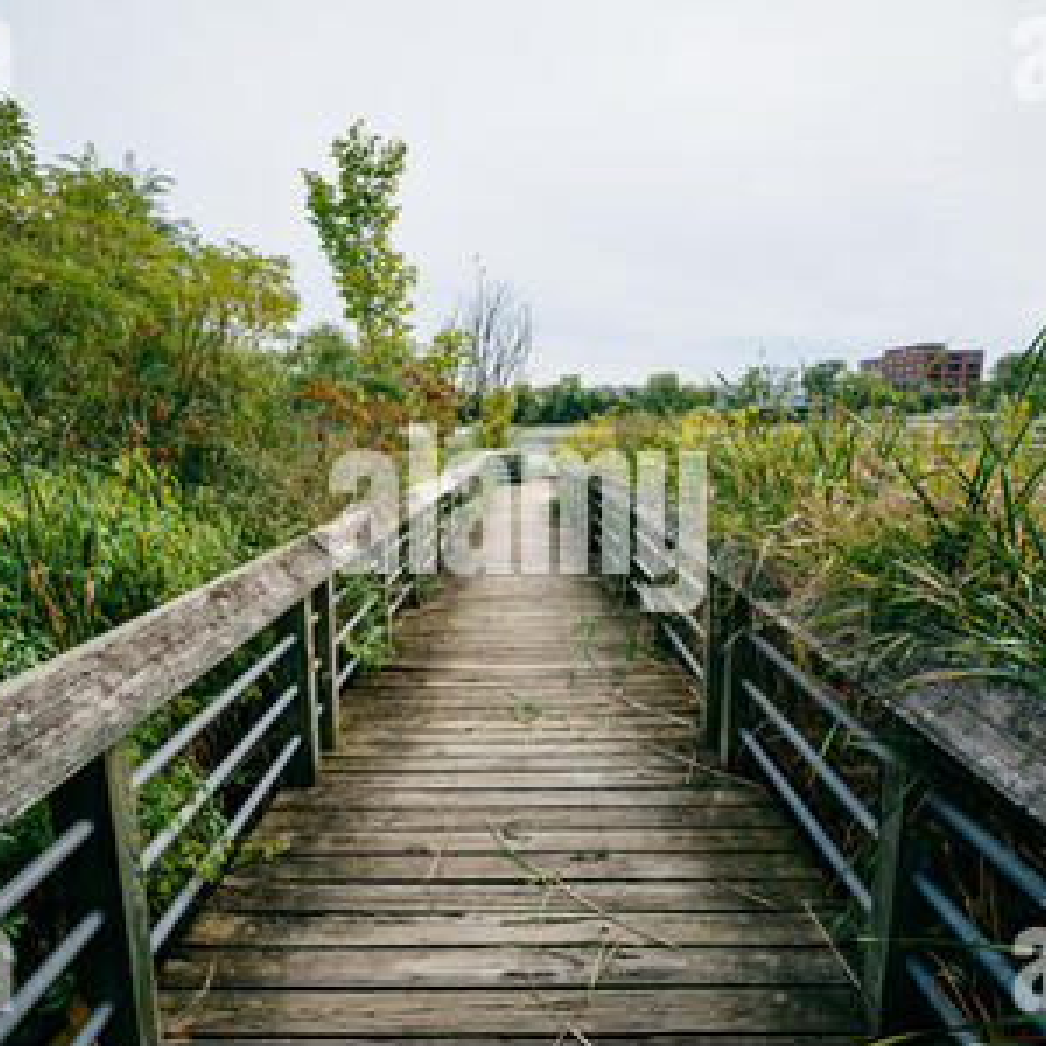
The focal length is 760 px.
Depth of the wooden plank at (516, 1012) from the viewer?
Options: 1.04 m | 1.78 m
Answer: 1.78 m
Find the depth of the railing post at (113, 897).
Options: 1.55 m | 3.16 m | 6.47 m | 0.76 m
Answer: 1.55 m
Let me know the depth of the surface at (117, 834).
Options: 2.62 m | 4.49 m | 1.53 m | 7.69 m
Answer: 1.53 m
